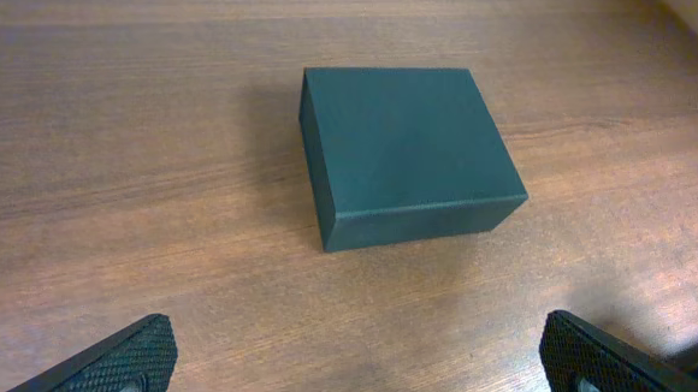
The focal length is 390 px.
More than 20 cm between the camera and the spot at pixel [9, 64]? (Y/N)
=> Y
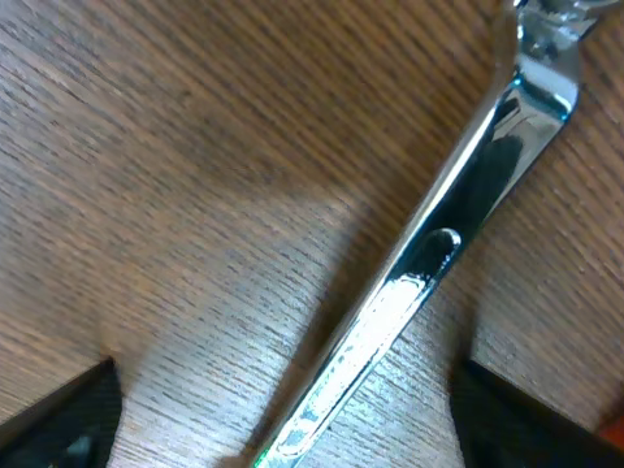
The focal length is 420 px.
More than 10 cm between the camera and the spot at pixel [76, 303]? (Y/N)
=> N
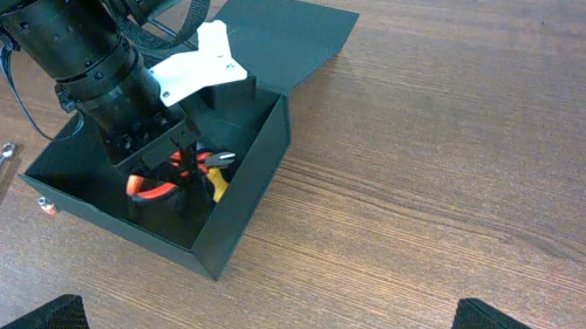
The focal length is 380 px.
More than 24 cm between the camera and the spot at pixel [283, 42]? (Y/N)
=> Y
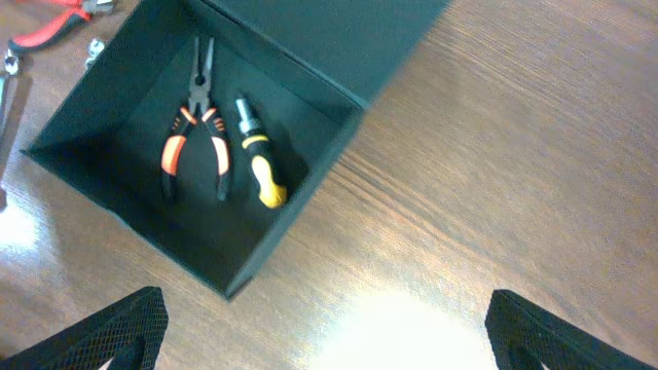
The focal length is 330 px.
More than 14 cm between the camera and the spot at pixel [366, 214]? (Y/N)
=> Y
